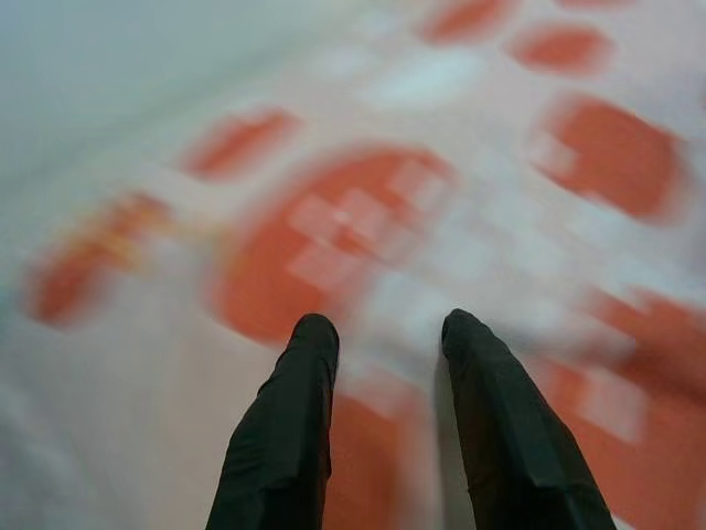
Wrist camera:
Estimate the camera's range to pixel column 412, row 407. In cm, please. 10.3
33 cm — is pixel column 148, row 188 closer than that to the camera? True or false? True
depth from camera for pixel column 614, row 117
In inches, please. 6.4
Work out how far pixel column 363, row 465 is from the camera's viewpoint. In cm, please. 9.9
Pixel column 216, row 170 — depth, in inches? 8.2
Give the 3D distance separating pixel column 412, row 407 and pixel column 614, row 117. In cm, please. 13.3
